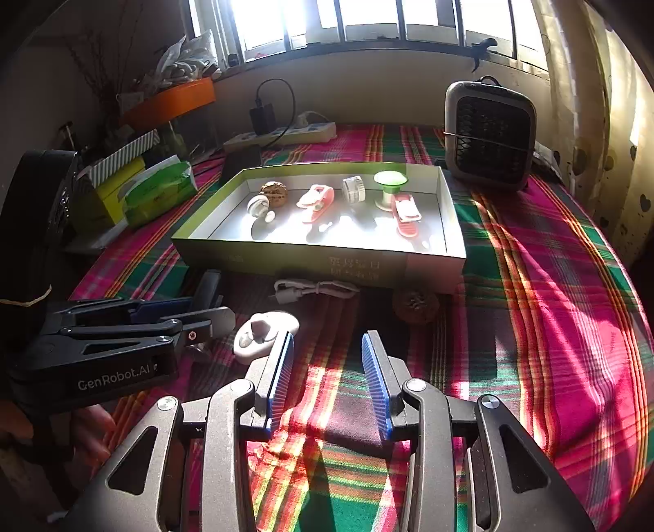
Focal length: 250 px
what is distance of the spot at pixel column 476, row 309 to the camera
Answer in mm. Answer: 151
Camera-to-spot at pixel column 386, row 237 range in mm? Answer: 213
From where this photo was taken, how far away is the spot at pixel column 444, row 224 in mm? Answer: 207
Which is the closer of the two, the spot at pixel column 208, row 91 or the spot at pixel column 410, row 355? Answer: spot at pixel column 410, row 355
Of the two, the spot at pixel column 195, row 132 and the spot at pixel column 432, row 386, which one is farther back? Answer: spot at pixel column 195, row 132
